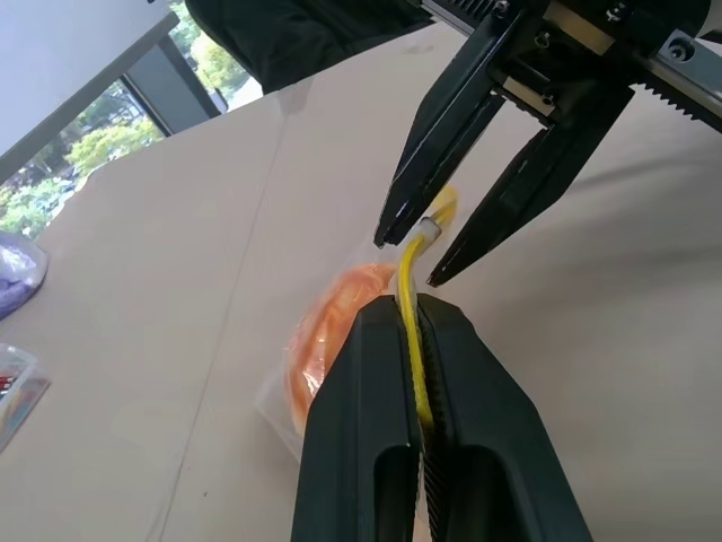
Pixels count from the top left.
The surface at <423, 188> is at a depth of 4.9 in.
The segment joining the surface at <420, 329> and the surface at <423, 188> has a length of 2.2 in.
The surface at <420, 329> sits 3.2 in from the camera.
The surface at <306, 145> lies at roughly 17.1 in from the camera.
Going straight from the surface at <306, 145> to the surface at <50, 93> covers 26.8 in.
The camera sees the surface at <50, 93> at a depth of 31.7 in.
Checking the surface at <434, 363> against the surface at <292, 368>, the one with less depth is the surface at <434, 363>.
